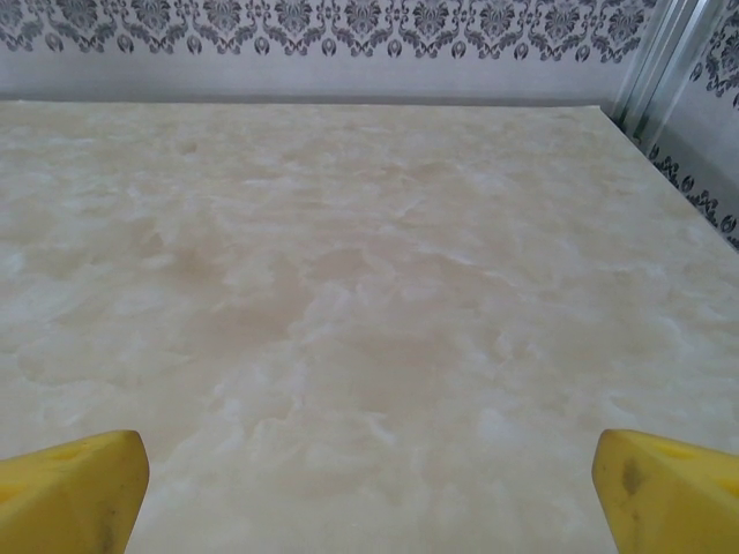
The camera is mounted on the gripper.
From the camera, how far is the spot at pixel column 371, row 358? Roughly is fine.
~9 in.
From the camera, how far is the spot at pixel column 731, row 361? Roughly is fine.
~9 in.
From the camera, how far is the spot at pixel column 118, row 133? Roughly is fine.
~14 in.
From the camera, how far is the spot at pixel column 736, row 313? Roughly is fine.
~10 in.
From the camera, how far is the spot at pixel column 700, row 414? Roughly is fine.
~8 in.
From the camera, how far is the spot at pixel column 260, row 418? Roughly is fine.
~8 in.
